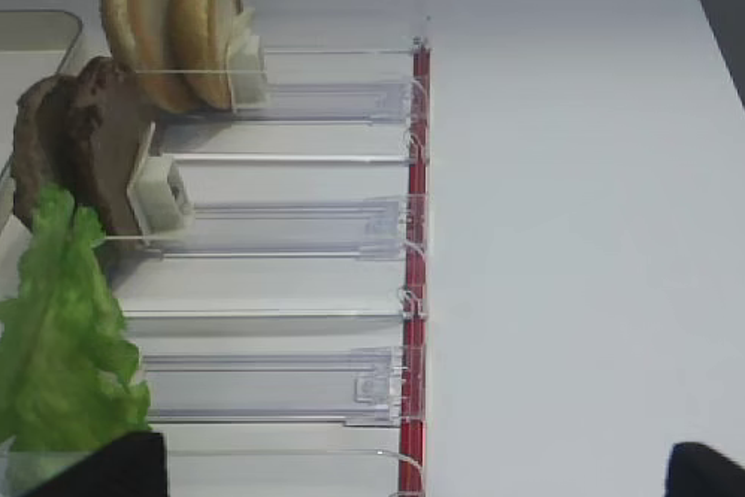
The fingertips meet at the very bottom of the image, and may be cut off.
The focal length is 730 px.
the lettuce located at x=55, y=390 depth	280 millimetres
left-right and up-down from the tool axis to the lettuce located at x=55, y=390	left: 140 millimetres, down: 58 millimetres
